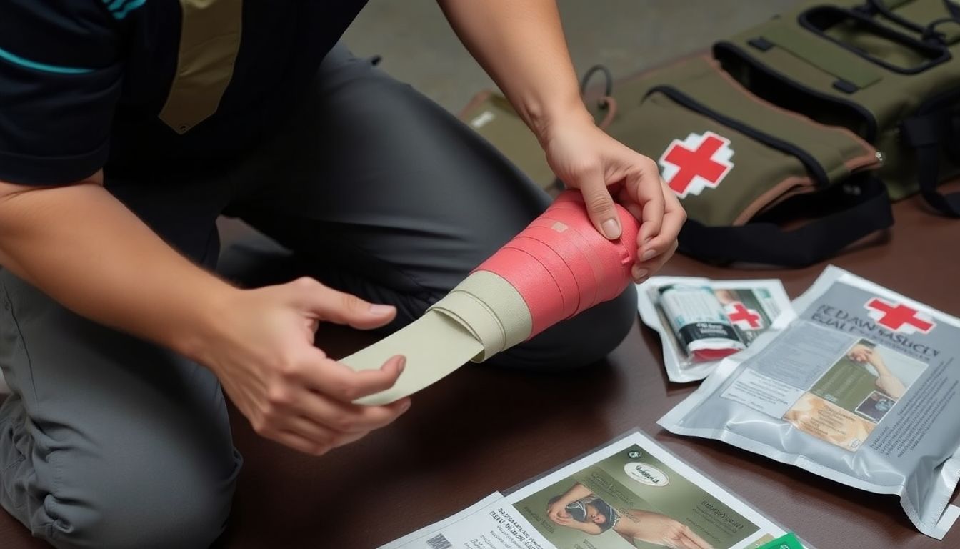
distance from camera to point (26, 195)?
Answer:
about 108.9 cm
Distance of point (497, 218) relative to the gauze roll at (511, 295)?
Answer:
about 18.5 cm
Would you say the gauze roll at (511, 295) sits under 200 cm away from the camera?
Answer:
yes
